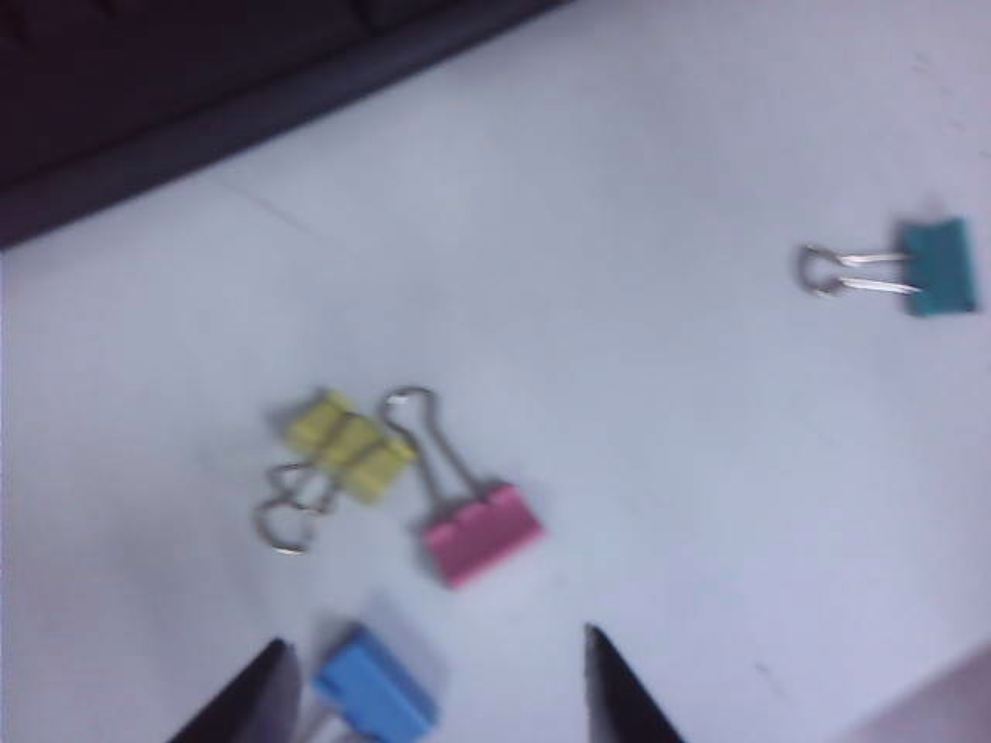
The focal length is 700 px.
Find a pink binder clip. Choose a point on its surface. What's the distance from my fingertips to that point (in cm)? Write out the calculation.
Where the fingertips would meet: at (439, 655), depth ≈ 9.5 cm
Pink binder clip: at (469, 537), depth ≈ 16.2 cm
Forward = object depth - fingertip depth = 16.2 - 9.5 = 6.7 cm
Right of the fingertips ≈ 0.0 cm
Down from the fingertips ≈ 0.0 cm
Total distance = √(forward² + right² + down²) = √(6.7² + 0.0² + 0.0²) = 6.7 cm
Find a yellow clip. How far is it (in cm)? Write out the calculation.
Position in the image: (325, 441)
Opposite edges: (307, 414), (393, 480)
Size in pixels = √((393 - 307)² + (480 - 414)²) = 108 px
Actual size ≈ 2.5 cm
Depth = focal length × actual size / size in pixels = 700 × 2.5 / 108 = 16.2 cm
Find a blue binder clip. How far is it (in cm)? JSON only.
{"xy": [937, 287], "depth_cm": 19.7}
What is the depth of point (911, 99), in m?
0.21
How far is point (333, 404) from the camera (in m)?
0.17
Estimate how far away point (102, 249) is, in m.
0.16
